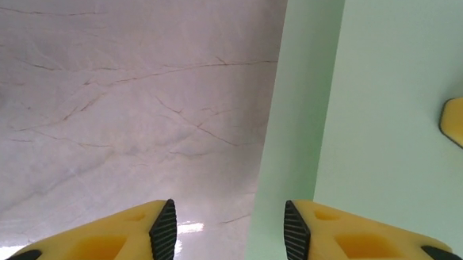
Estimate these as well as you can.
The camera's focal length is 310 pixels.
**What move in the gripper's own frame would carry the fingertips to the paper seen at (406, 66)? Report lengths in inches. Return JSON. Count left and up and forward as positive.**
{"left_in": -3.1, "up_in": 1.0, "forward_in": 2.3}

